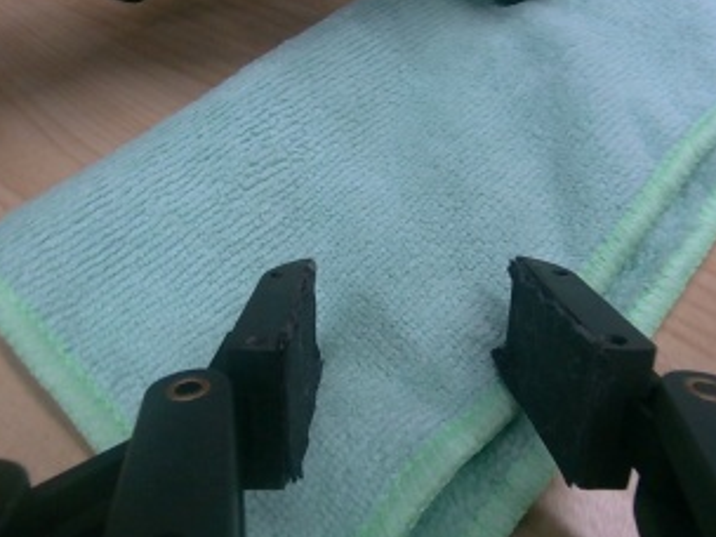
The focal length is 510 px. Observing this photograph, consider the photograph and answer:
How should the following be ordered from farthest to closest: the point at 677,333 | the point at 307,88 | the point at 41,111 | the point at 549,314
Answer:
the point at 41,111
the point at 307,88
the point at 677,333
the point at 549,314

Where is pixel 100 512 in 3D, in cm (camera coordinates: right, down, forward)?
(-3.1, 2.9, 6.0)

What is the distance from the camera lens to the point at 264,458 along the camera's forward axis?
0.239 feet

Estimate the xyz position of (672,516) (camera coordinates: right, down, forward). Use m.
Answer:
(0.037, 0.030, 0.059)

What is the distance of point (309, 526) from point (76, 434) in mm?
52

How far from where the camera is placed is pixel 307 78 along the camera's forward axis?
5.89 inches

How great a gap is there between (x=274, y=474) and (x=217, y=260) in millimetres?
57

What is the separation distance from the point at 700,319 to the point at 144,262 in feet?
0.41

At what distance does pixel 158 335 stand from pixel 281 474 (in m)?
0.05

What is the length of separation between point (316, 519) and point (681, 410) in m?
0.06

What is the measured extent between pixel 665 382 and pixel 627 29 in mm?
136

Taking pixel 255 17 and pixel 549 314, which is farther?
pixel 255 17

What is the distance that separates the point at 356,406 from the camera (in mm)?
93

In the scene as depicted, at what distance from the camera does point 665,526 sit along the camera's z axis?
2.38 inches

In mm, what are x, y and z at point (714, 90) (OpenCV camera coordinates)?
(102, -51, 143)

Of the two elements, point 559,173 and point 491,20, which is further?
point 491,20

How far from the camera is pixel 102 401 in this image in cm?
9.9

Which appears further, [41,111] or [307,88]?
[41,111]

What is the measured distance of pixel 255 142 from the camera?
0.14 meters

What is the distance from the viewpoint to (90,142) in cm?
16.2

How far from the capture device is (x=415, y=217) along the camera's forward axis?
119 millimetres

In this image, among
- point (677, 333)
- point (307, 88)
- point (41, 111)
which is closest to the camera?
point (677, 333)

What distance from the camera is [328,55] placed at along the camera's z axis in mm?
156
